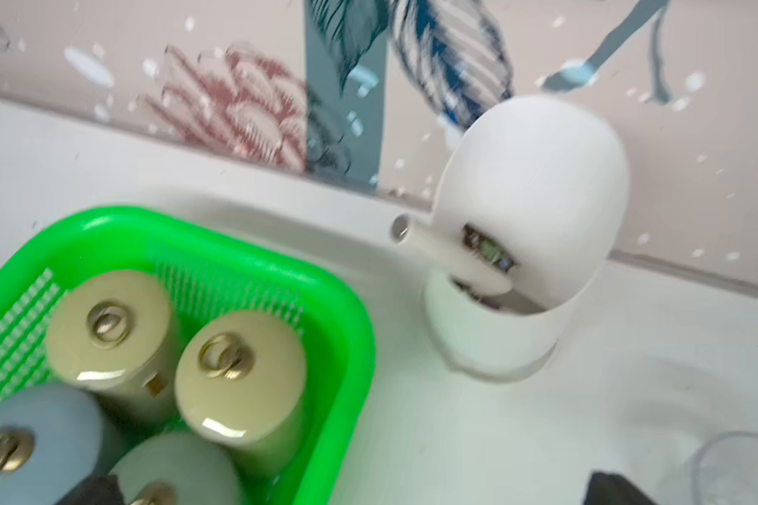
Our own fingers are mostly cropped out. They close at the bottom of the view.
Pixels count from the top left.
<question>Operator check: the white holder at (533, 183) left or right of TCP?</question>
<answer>right</answer>
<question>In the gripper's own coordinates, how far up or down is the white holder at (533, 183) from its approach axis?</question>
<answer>down 4.3cm</answer>
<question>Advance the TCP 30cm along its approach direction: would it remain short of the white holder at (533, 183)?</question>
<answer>no</answer>
